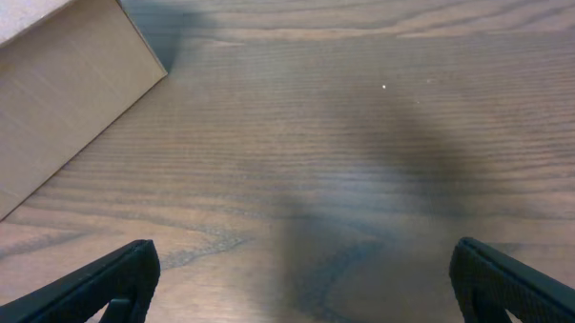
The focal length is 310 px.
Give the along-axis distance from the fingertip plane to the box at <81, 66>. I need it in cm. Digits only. 14.7
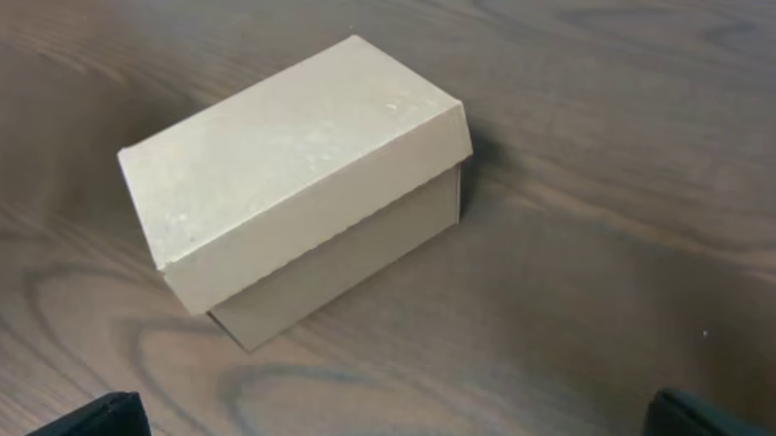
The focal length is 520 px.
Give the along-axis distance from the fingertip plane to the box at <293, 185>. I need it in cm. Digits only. 20.6
